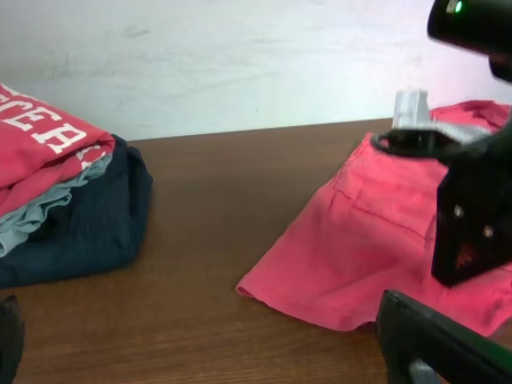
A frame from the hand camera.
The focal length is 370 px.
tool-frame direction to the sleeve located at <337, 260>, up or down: down
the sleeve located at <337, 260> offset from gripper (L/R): 127 millimeters to the right
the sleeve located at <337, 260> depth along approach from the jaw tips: 205 millimeters
